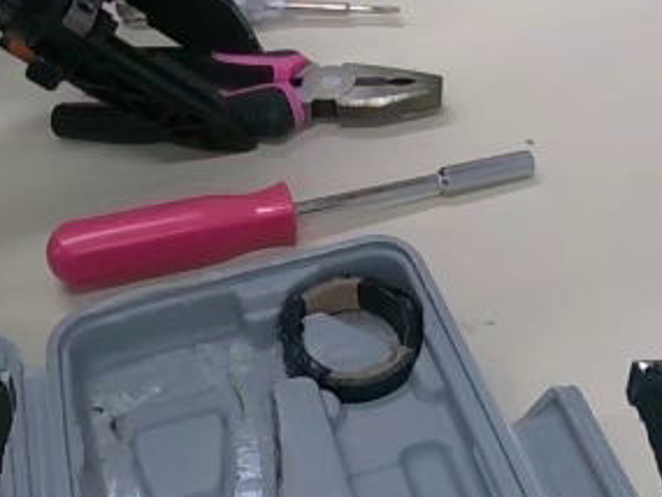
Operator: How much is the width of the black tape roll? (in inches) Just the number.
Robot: 1.7
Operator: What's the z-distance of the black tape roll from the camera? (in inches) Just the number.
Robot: 11.5
